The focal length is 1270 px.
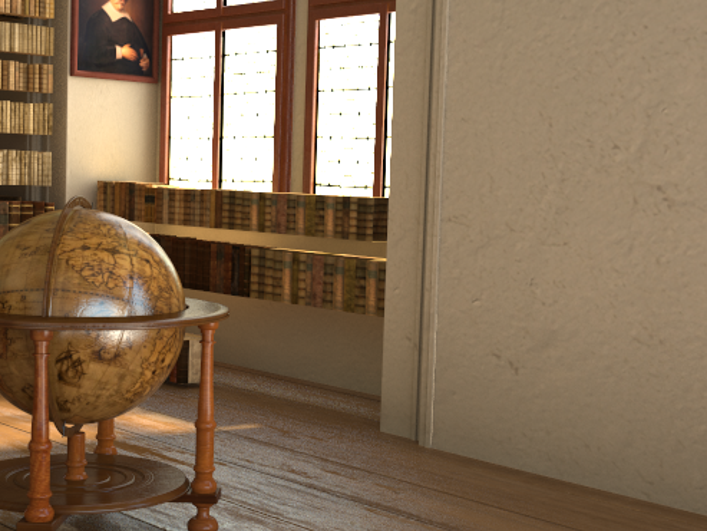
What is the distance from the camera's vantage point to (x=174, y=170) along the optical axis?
1098cm

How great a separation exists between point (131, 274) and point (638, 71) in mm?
2821

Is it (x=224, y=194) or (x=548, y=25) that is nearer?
(x=548, y=25)

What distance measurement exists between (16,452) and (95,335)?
2.28 meters

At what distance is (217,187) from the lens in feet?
34.2

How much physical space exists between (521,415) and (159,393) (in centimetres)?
303

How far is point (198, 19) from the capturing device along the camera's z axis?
417 inches

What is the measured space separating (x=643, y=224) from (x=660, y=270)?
0.81 ft

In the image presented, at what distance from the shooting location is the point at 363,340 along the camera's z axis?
366 inches

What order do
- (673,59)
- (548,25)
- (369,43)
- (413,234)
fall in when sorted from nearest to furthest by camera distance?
1. (673,59)
2. (548,25)
3. (413,234)
4. (369,43)

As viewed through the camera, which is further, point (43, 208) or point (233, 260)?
point (43, 208)

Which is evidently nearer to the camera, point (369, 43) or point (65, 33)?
point (369, 43)

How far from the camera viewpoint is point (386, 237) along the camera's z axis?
28.2 ft

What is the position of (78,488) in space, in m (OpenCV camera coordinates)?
(-1.14, 0.93, 5.24)

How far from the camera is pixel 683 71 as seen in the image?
20.2 ft

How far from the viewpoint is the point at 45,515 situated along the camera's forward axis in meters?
4.82

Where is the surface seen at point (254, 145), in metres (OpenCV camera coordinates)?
(-0.79, -0.95, 10.16)

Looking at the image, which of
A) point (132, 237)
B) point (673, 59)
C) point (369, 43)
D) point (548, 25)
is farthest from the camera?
point (369, 43)

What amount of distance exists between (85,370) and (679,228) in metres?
2.96

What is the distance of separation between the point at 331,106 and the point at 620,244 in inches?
140

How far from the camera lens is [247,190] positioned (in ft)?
33.6

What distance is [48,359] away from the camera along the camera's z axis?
16.2 feet

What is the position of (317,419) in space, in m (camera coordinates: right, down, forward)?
(-0.23, 0.99, 8.18)
